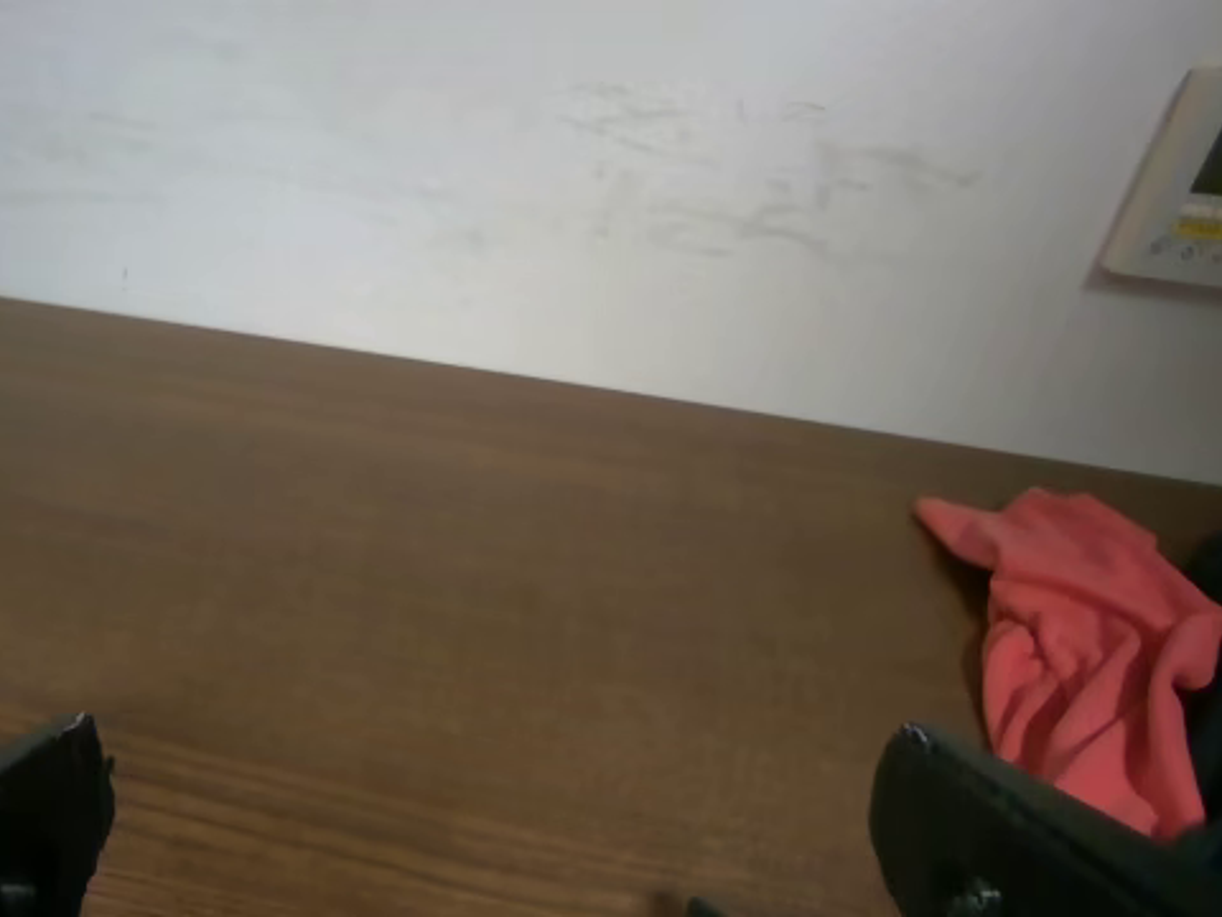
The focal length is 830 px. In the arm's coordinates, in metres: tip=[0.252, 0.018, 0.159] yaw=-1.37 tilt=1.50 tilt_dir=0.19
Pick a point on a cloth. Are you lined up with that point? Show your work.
Cloth: at (1106, 627)
Spot straight below the gripper: below the image
Gap right in the image ≈ 0.311 m
Gap up in the image ≈ 0.240 m
Image right, in the arm's axes = (cos(yaw), sin(yaw)) = (cos(-1.37), sin(-1.37)) = (0.199, -0.980)
Image up, in the arm's axes = (-sin(yaw), cos(yaw)) = (0.980, 0.199)
Move = gap right × image right + gap up × image up = 0.311 × (0.199, -0.980) + 0.240 × (0.980, 0.199) = (0.297, -0.257) m
New position = tip + move = (0.252, 0.018) + (0.297, -0.257) = (0.549, -0.239) m
Distance to move = √(0.297² + (-0.257)²) = 0.393 m
Lined up (within 0.02 m)? 0.393 ≥ 0.02, so no
